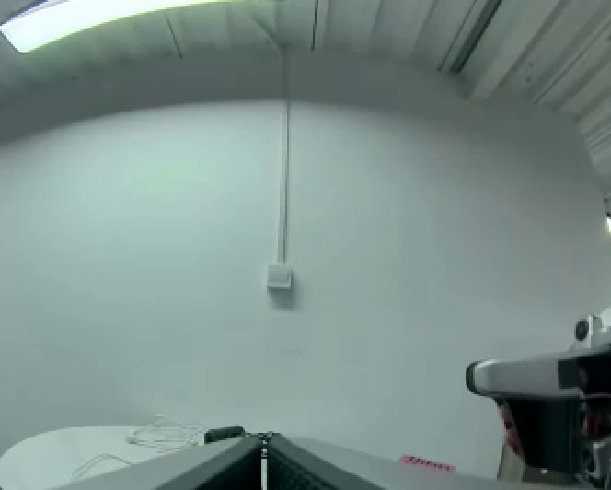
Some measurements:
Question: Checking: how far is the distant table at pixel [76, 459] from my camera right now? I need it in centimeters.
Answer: 41.6cm

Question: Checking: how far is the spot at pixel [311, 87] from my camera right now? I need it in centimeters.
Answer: 133.3cm

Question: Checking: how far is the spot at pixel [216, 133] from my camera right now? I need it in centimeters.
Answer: 120.0cm

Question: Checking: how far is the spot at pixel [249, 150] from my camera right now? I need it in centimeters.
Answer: 118.2cm

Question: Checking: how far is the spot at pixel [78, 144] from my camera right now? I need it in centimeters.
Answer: 114.5cm

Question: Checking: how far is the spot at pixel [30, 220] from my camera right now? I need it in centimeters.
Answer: 99.1cm

